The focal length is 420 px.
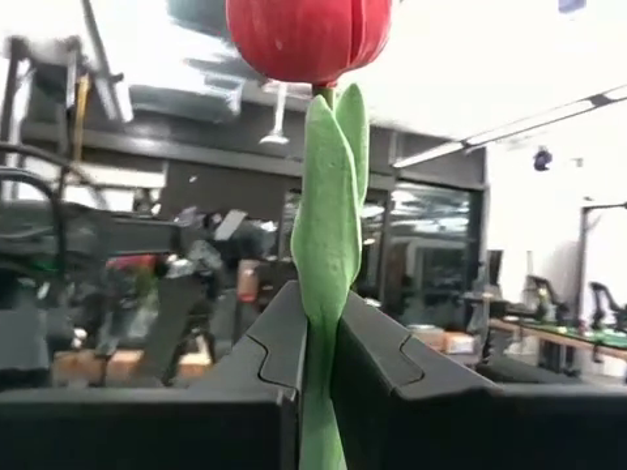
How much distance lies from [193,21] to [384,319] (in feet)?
10.554

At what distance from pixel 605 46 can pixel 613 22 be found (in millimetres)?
218

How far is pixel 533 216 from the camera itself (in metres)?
5.017

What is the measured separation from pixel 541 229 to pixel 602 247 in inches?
50.67

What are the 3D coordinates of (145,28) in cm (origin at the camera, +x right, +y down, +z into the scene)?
(-118.6, -146.3, 289.0)

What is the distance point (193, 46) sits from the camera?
3108 mm

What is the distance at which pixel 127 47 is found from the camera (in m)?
3.141

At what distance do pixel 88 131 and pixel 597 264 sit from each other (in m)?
4.800

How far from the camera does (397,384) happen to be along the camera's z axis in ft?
0.203

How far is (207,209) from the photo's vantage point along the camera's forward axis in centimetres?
449.6

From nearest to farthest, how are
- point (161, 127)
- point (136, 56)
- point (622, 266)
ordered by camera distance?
point (136, 56) < point (622, 266) < point (161, 127)

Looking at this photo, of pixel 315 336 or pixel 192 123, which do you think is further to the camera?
pixel 192 123

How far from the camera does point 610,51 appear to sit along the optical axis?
2.758m

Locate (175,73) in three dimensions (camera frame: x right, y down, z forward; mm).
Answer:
(-1188, -1389, 3557)

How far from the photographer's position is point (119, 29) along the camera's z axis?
291.8 centimetres

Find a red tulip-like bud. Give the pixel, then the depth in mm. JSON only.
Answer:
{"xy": [307, 37], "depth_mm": 90}

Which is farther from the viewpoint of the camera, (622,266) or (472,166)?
(472,166)

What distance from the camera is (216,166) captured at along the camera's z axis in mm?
4520
